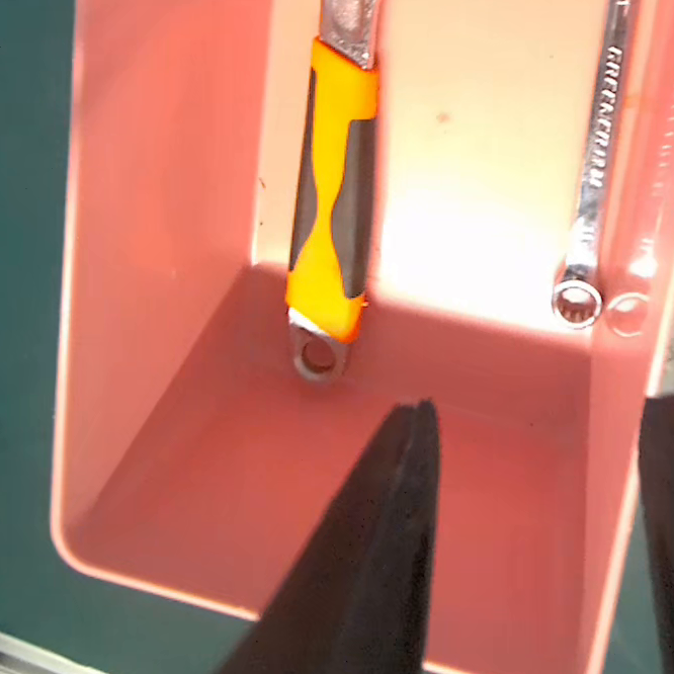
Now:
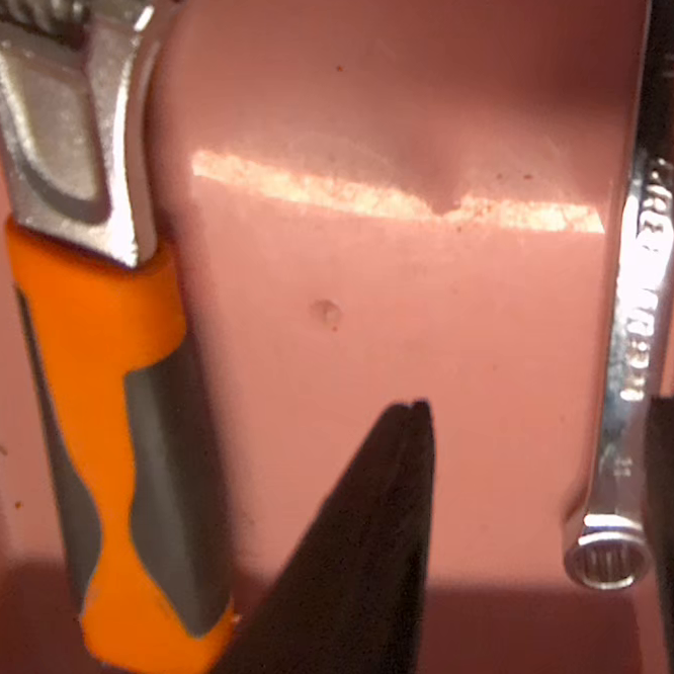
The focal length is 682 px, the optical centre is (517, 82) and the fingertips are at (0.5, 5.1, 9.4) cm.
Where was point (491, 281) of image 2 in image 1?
[528, 112]
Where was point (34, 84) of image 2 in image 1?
out of view
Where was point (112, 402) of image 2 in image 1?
[341, 135]
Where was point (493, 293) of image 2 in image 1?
[528, 119]
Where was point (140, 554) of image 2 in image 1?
[332, 234]
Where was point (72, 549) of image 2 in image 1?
[297, 230]
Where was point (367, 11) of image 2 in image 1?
out of view
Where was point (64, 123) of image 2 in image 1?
out of view
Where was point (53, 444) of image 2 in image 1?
[304, 163]
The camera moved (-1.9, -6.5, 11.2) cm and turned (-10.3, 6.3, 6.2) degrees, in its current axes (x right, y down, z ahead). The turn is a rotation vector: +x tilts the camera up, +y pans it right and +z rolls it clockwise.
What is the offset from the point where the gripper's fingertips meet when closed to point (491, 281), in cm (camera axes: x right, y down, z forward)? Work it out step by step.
Match in image 1: (528, 112)
Lens distortion: small
With the camera's turn undone = (528, 112) rotated by (10.3, -6.3, -6.2) degrees = (449, -8)
Disparity in y = -8 - 281 = -289 px
Pixels from centre = -8 - 82 = -90 px
Depth = (focal length * move down - pixels from centre * move ahead) / disparity = (682 * (-6.5) - (-90) * 11.2) / (-289) = (-4433 - (-1008)) / (-289) = -3425 / (-289) = 11.9 cm
Right of the camera: about -0.4 cm
Down from the camera: about 3.2 cm
From the fingertips = (right, down, depth) - fingertips = (-0.4, 3.2, 11.9) - (0.5, 5.1, 9.4) = (-0.9, -1.9, 2.5) cm
Is that point where the fingertips would close? no
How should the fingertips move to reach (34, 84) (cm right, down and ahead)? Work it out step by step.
Match in image 1: out of view, so can't triangulate
Depth by eye: about 9.1 cm
Right of the camera = (x - centre x) * depth / focal length = (34 - 517) * 9.1 / 682 = -6.4 cm
Down from the camera = (y - centre y) * depth / focal length = (84 - 82) * 9.1 / 682 = 0.0 cm
From the fingertips = (right, down, depth) - fingertips = (-6.4, 0.0, 9.1) - (0.5, 5.1, 9.4) = (-6.9, -5.1, -0.3) cm
Is that point where the fingertips would close? no
